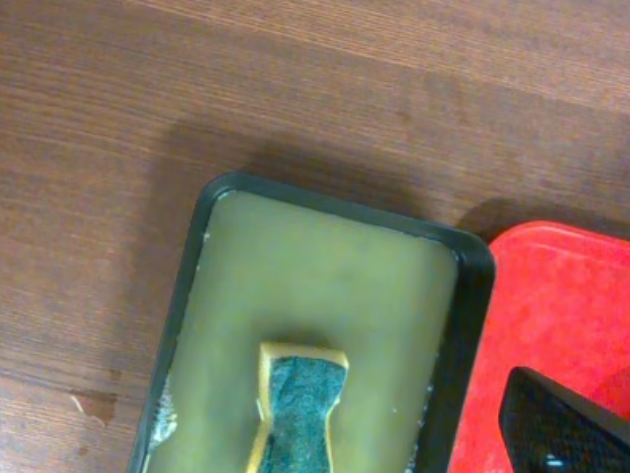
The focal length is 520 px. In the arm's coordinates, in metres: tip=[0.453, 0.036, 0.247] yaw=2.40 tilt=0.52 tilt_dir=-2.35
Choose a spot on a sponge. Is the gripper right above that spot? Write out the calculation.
Sponge: pixel (302, 372)
Going straight down, the gripper lands at: (241, 292)
Gap right in the image: about 0.038 m
Gap up in the image: about -0.046 m
Image right, in the arm's axes = (cos(yaw), sin(yaw)) = (cos(2.40), sin(2.40)) = (-0.737, 0.675)
Image up, in the arm's axes = (-sin(yaw), cos(yaw)) = (-0.675, -0.737)
Move = gap right * image right + gap up * image up = 0.038 * (-0.737, 0.675) + (-0.046) * (-0.675, -0.737) = (0.003, 0.060) m
Target = tip + move = (0.453, 0.036) + (0.003, 0.060) = (0.456, 0.096) m
Length of the move = sqrt(0.003^2 + 0.060^2) = 0.060 m
Lined up (within 0.02 m)? 0.060 >= 0.02, so no
